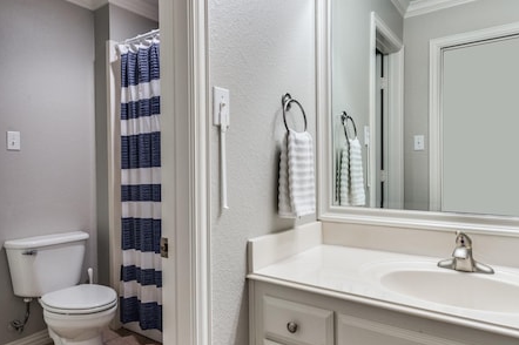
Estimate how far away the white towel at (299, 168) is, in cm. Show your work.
Endpoints: (295, 130), (295, 218)
Real size ≈ 32.5 cm
Size in the image = 218 - 130 = 88 px
Focal length ≈ 360 px
Depth = focal length * real size / size in the image = 360 * 32.5 / 88 = 133.0 cm
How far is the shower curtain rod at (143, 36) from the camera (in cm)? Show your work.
Endpoints: (122, 42), (159, 32)
Real size ≈ 23.8 cm
Size in the image = sqrt((159 - 122)^2 + (42 - 32)^2) = 38 px
Depth = focal length * real size / size in the image = 360 * 23.8 / 38 = 225.5 cm
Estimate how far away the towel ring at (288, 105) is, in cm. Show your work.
Endpoints: (286, 92), (290, 130)
Real size ≈ 14.5 cm
Size in the image = sqrt((290 - 286)^2 + (130 - 92)^2) = 38 px
Depth = focal length * real size / size in the image = 360 * 14.5 / 38 = 137.4 cm
